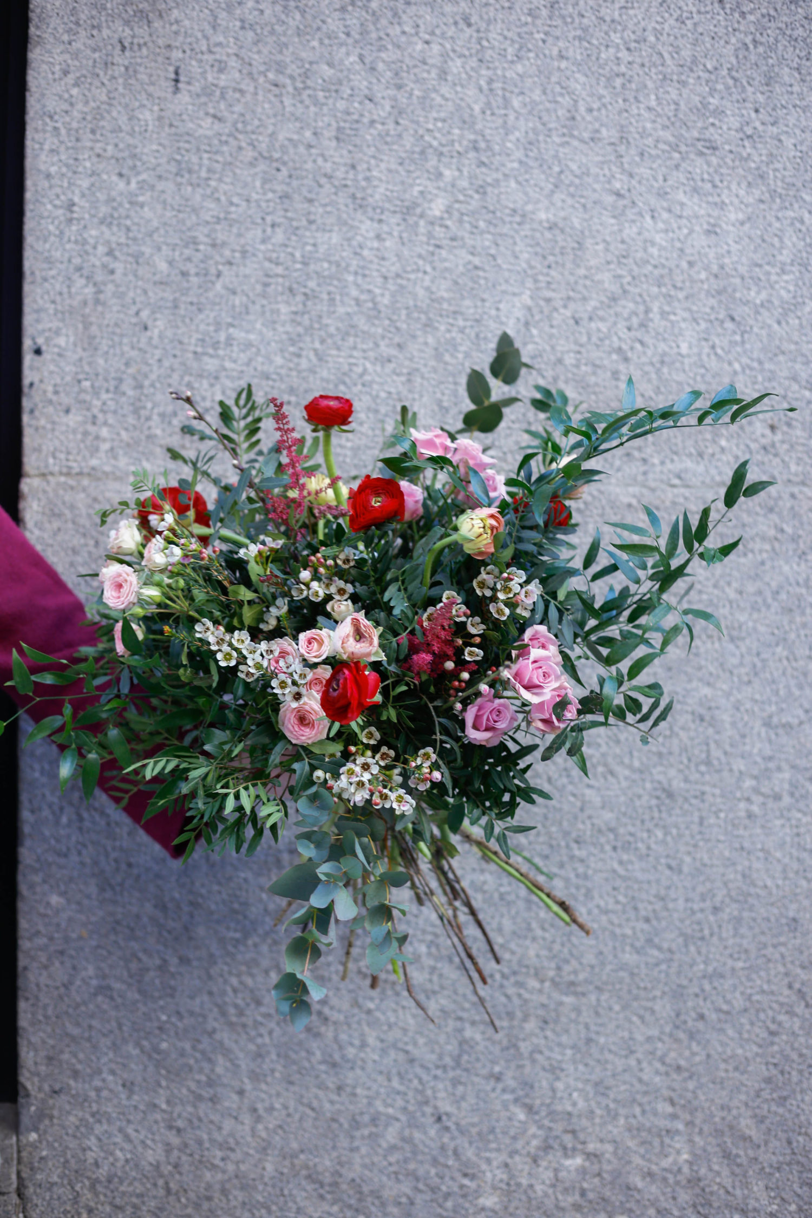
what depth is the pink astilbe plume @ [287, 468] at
Its depth is about 63.6 cm.
